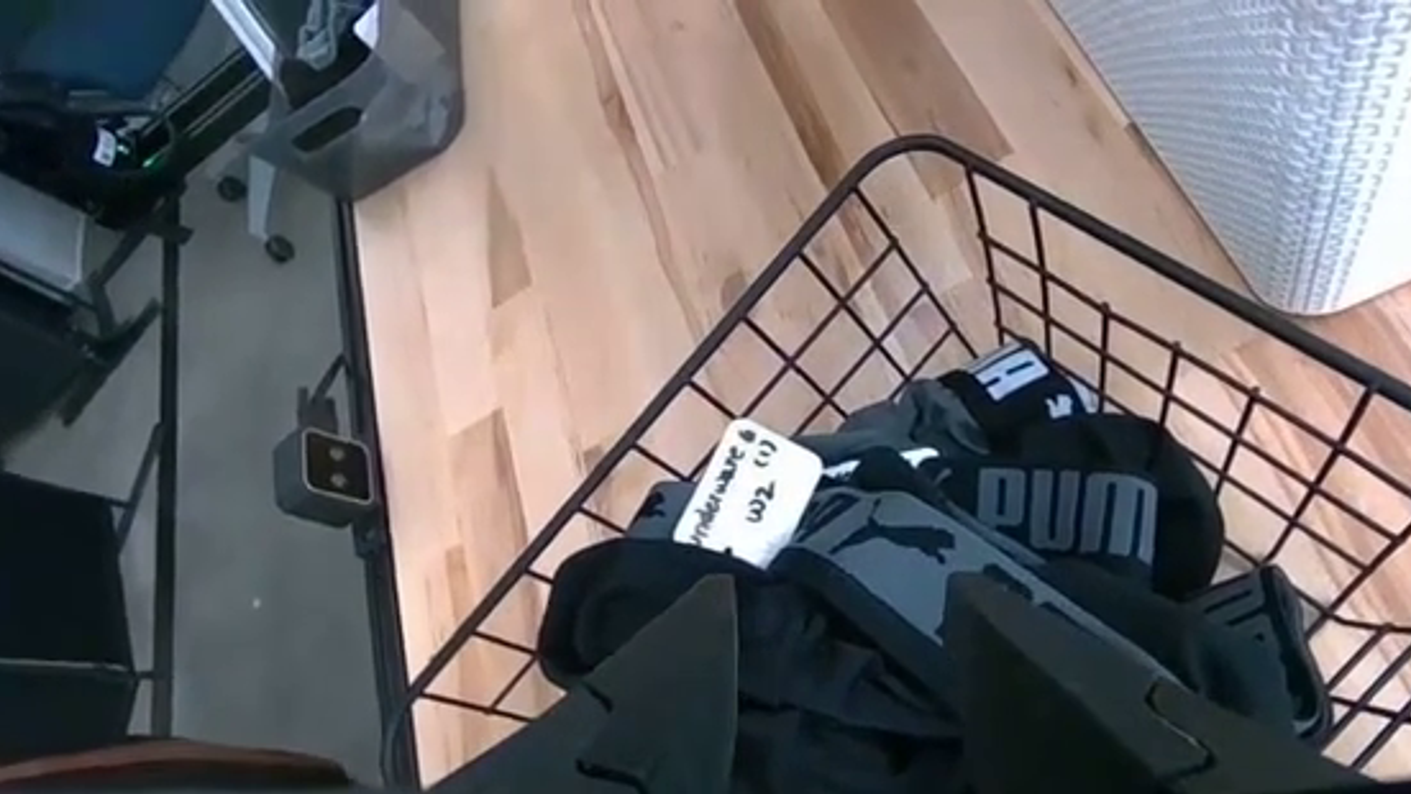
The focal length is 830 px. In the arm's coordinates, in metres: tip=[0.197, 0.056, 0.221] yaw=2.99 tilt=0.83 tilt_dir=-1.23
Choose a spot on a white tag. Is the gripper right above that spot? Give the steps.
White tag: at (754, 487)
Where the gripper would land: (1098, 707)
Gap right in the picture ≈ -0.087 m
Gap up in the picture ≈ 0.066 m
Picture right, in the arm's axes = (cos(yaw), sin(yaw)) = (cos(2.99), sin(2.99)) = (-0.989, 0.151)
Picture up, in the arm's axes = (-sin(yaw), cos(yaw)) = (-0.151, -0.989)
Move = gap right * picture right + gap up * picture up = -0.087 * (-0.989, 0.151) + 0.066 * (-0.151, -0.989) = (0.076, -0.078) m
Goal = tip + move = (0.197, 0.056) + (0.076, -0.078) = (0.273, -0.022) m
Distance to move = sqrt(0.076^2 + (-0.078)^2) = 0.109 m
Lined up (within 0.02 m)? 0.109 >= 0.02, so no
